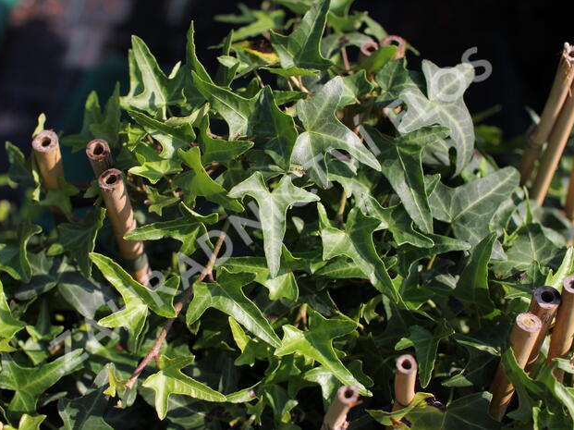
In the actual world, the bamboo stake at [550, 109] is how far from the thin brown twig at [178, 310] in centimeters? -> About 23.7 cm
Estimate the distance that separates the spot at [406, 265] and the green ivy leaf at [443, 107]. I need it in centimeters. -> About 8.8 cm
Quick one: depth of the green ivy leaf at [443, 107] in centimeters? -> About 57.4 cm
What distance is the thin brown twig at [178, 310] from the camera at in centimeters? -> About 54.9 cm
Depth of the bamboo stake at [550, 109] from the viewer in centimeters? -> About 60.8 cm
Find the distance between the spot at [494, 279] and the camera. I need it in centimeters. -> About 57.4 cm
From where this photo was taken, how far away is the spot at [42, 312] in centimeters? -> About 58.2 cm
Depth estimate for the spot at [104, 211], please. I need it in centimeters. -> About 54.5 cm
